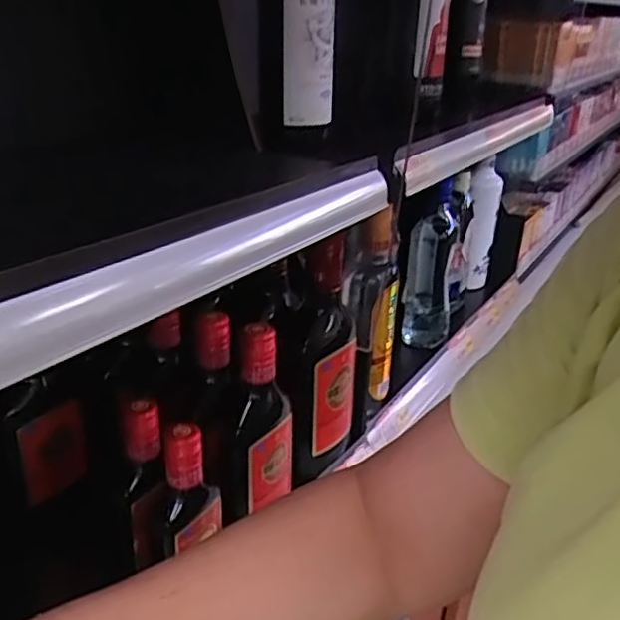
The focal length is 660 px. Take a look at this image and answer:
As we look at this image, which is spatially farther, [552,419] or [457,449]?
[457,449]

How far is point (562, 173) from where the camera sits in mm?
1471

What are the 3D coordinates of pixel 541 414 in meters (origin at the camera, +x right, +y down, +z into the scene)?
(0.093, 0.042, 0.266)

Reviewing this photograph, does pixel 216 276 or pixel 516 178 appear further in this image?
pixel 516 178

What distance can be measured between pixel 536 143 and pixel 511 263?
0.706 feet

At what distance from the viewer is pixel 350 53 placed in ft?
2.392

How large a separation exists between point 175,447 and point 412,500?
185 mm

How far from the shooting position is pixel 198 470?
464 mm

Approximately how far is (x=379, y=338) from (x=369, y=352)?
0.084 feet

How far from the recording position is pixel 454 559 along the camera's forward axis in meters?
0.339

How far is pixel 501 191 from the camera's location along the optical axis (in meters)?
1.130

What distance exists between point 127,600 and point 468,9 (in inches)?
38.51

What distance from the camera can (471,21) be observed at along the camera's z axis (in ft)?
3.369

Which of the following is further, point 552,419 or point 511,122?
point 511,122

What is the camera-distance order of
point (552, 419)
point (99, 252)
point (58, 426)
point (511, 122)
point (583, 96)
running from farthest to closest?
point (583, 96) → point (511, 122) → point (58, 426) → point (99, 252) → point (552, 419)

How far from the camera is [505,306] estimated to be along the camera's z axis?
1108 mm

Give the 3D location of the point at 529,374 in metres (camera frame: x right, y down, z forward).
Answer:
(0.091, 0.027, 0.275)

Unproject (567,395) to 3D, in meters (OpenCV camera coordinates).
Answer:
(0.101, 0.033, 0.259)

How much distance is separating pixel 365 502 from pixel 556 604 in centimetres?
13.5

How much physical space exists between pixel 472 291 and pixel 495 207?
0.148 metres

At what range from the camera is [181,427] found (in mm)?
464

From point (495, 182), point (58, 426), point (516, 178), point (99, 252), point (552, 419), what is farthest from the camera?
point (516, 178)

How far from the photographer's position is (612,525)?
210 millimetres
